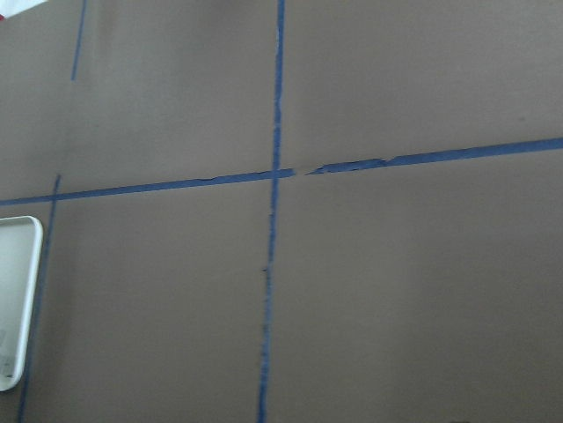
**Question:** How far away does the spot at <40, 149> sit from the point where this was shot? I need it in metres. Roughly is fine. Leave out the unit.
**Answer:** 0.70

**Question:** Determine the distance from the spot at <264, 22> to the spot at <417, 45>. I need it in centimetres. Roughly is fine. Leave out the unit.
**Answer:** 21

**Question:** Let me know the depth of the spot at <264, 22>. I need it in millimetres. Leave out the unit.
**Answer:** 534

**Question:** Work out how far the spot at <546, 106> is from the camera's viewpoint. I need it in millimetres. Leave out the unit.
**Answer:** 369

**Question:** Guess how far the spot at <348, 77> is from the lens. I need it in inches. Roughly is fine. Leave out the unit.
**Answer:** 18

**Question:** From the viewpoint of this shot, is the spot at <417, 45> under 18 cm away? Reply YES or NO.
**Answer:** NO

